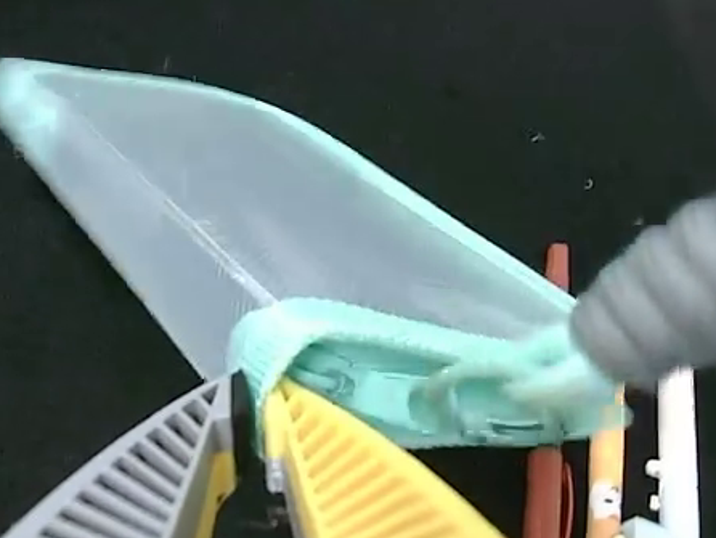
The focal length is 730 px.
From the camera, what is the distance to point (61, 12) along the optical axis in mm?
329

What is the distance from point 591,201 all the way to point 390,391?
239 mm

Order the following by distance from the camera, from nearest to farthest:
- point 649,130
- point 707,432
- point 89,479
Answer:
point 89,479
point 707,432
point 649,130

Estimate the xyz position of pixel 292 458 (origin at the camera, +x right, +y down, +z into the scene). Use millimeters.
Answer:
(-9, 27, 105)

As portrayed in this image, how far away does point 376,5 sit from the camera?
397mm

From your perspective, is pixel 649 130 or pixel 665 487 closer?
pixel 665 487

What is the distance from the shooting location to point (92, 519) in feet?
0.28

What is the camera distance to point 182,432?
0.362ft

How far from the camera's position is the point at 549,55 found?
16.31 inches

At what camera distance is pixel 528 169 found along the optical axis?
359 mm

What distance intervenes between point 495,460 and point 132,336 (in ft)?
0.45

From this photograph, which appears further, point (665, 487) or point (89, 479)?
point (665, 487)

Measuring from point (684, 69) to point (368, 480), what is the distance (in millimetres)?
415

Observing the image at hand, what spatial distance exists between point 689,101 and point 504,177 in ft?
0.47

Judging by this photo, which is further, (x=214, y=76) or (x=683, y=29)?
(x=683, y=29)

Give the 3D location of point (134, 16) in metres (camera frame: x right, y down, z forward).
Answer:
(-0.107, -0.120, 0.340)

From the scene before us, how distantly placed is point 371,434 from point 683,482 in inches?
8.23

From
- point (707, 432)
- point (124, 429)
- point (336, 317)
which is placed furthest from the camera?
point (707, 432)

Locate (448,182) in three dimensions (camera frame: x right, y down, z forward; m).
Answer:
(0.041, -0.040, 0.339)

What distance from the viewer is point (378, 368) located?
0.479 feet

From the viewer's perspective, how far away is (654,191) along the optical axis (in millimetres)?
374

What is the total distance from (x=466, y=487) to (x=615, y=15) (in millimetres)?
321

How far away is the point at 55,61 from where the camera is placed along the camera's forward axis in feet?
1.02
